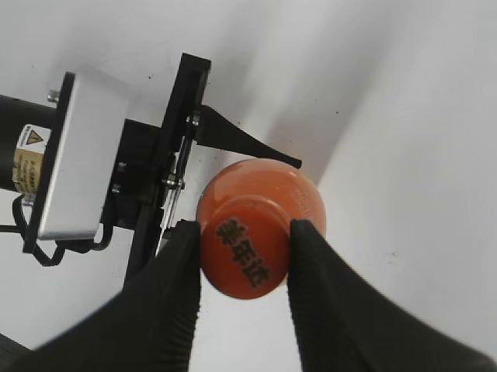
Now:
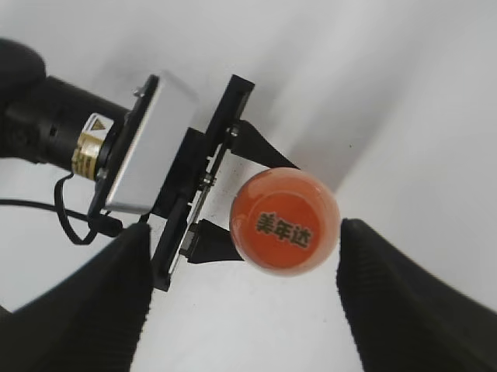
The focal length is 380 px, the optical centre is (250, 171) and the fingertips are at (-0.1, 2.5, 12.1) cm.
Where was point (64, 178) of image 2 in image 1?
[18, 198]
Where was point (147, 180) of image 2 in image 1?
[86, 201]
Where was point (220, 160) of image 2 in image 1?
[187, 155]
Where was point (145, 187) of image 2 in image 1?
[82, 210]
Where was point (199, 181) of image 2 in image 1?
[162, 184]
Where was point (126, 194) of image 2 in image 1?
[59, 221]
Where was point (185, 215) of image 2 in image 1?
[154, 222]
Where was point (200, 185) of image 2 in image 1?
[167, 186]
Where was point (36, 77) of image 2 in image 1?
out of view
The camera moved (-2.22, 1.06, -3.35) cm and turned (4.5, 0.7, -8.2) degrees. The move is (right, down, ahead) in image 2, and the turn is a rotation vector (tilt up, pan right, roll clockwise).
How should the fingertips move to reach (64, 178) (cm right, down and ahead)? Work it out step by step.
Match in image 1: (18, 198)
Lens distortion: small
With the camera's turn undone = (18, 198) rotated by (-4.5, -0.7, 8.2) degrees = (7, 194)
Parallax in x = 7 - 64 = -57 px
Pixels from centre = 7 - 250 = -243 px
Depth = (focal length * move right - pixels from centre * move ahead) / parallax = (380 * (-2.22) - (-243) * (-3.35)) / (-57) = (-843.6 - 814.05) / (-57) = -1657.65 / (-57) = 29.1 cm
Right of the camera = (x - centre x) * depth / focal length = (64 - 250) * 29.1 / 380 = -14.2 cm
Down from the camera = (y - centre y) * depth / focal length = (178 - 171) * 29.1 / 380 = 0.5 cm
From the fingertips = (right, down, depth) - fingertips = (-14.2, 0.5, 29.1) - (-0.1, 2.5, 12.1) = (-14.1, -2.0, 17.0) cm
Between the fingers? no
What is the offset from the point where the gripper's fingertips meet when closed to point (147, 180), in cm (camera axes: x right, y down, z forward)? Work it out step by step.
Match in image 1: (86, 201)
Lens distortion: small
With the camera's turn undone = (86, 201) rotated by (-4.5, -0.7, 8.2) degrees = (75, 207)
Parallax in x = 75 - 147 = -72 px
Pixels from centre = 75 - 250 = -175 px
Depth = (focal length * move right - pixels from centre * move ahead) / parallax = (380 * (-2.22) - (-175) * (-3.35)) / (-72) = (-843.6 - 586.25) / (-72) = -1429.85 / (-72) = 19.9 cm
Right of the camera = (x - centre x) * depth / focal length = (147 - 250) * 19.9 / 380 = -5.4 cm
Down from the camera = (y - centre y) * depth / focal length = (180 - 171) * 19.9 / 380 = 0.5 cm
From the fingertips = (right, down, depth) - fingertips = (-5.4, 0.5, 19.9) - (-0.1, 2.5, 12.1) = (-5.3, -2.0, 7.8) cm
Between the fingers? no
